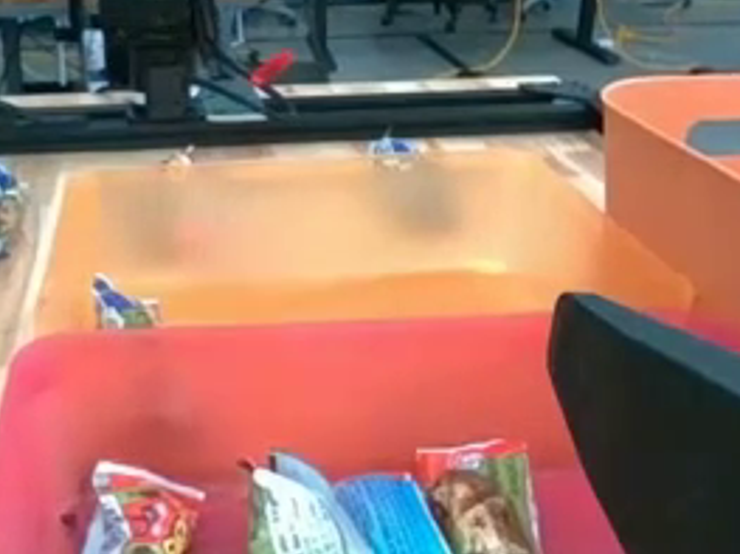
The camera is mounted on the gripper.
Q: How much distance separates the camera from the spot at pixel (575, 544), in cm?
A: 34.5 cm
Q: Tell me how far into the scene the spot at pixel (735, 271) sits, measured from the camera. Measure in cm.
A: 34.8 cm
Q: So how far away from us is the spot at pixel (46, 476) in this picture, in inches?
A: 12.2 in
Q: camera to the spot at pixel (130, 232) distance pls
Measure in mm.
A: 506 mm
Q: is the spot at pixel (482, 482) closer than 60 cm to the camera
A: Yes
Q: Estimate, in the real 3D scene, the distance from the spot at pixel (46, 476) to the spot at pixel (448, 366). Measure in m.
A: 0.148 m
